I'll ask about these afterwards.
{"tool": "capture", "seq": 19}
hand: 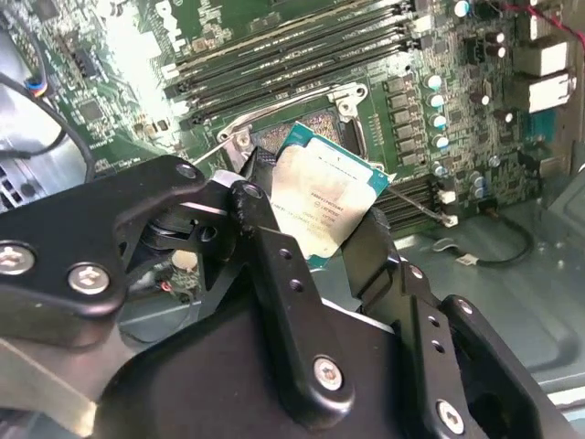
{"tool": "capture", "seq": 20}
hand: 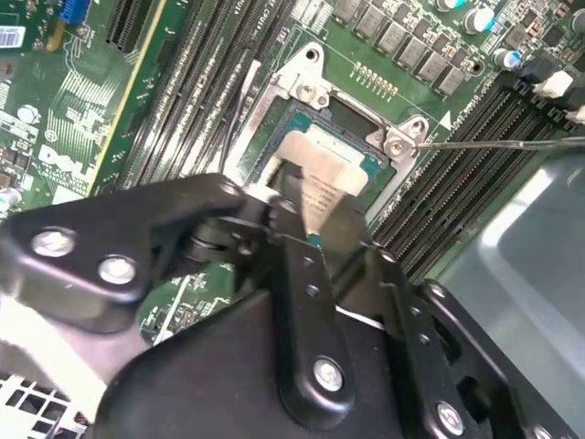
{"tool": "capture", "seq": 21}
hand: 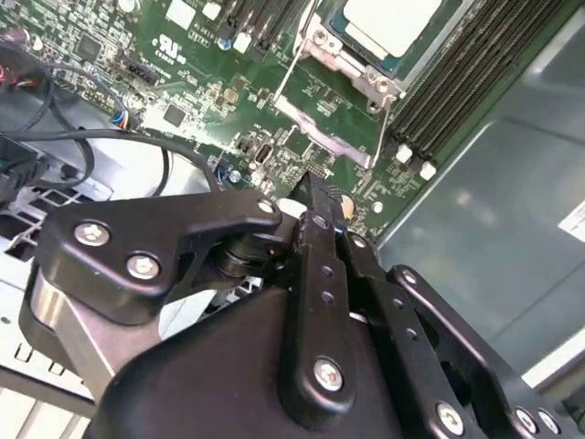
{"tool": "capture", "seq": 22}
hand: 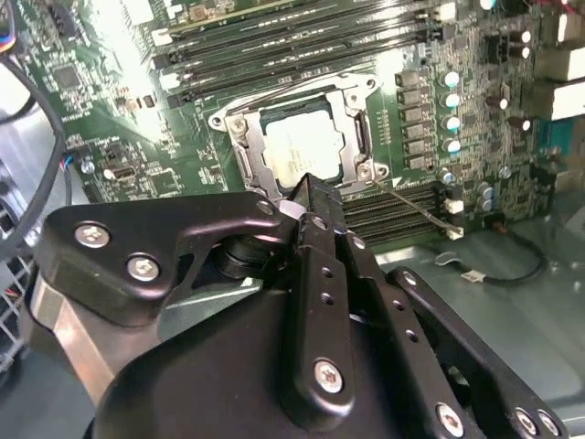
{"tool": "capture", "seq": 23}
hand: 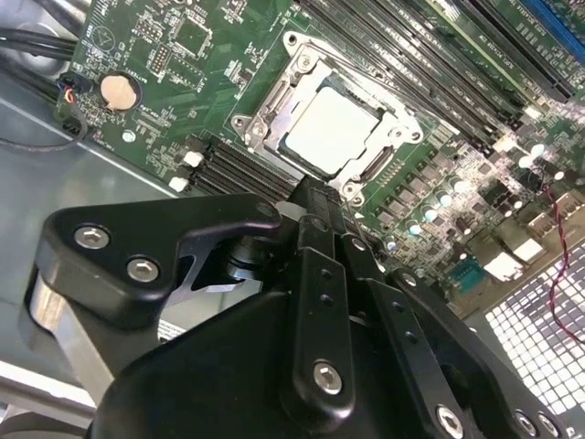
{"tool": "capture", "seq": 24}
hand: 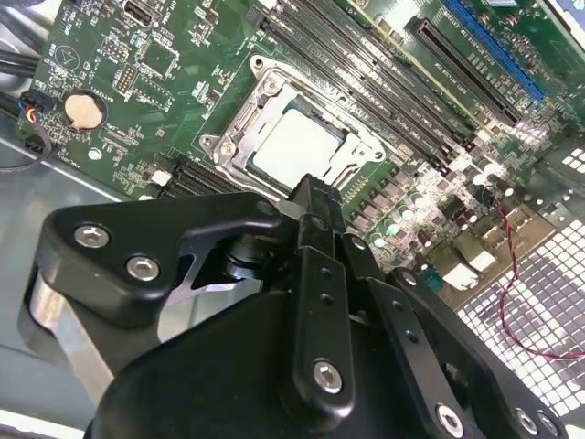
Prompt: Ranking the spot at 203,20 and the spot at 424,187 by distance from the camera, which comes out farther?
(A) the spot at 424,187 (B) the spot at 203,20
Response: A

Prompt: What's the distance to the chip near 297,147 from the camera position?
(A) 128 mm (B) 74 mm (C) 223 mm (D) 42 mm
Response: C

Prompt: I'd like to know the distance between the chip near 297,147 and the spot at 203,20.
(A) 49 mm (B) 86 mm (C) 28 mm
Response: B

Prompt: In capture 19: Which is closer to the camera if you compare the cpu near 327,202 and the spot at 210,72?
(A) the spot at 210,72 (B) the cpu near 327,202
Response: B

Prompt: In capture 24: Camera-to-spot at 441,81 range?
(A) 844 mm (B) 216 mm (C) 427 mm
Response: B

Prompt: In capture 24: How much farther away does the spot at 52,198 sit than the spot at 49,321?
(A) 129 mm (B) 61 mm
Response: A

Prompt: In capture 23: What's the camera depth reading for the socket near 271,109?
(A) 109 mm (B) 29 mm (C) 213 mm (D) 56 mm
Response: C

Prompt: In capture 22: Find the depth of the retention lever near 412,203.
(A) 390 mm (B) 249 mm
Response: B

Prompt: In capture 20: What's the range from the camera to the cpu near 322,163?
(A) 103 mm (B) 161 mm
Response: B

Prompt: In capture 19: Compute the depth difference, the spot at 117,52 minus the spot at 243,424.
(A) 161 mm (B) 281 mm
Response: A

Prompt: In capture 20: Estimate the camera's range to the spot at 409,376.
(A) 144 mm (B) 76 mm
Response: B

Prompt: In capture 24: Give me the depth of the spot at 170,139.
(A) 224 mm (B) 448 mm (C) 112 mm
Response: A

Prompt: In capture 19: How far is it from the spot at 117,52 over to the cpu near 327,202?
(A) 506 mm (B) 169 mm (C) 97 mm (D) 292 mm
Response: B

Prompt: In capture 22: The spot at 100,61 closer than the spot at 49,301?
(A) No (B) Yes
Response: A

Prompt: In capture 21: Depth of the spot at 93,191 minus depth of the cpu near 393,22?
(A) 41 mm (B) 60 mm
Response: B

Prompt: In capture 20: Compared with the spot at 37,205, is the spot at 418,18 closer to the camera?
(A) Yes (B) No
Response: A

